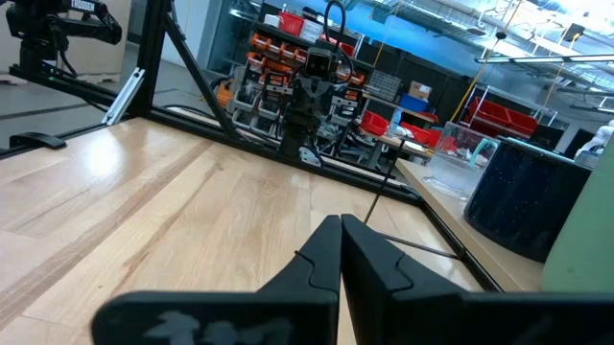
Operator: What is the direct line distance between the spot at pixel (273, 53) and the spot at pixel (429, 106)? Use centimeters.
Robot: About 287.3 centimeters apart.
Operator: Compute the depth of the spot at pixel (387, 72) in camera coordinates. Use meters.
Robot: It's about 4.310 meters away.
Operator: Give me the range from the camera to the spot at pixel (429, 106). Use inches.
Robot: About 169.9 inches from the camera.
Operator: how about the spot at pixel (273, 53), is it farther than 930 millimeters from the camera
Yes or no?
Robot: yes
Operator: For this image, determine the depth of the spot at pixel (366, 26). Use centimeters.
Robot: I'd estimate 447.2 centimeters.
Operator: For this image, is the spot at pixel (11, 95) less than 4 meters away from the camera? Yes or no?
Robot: yes
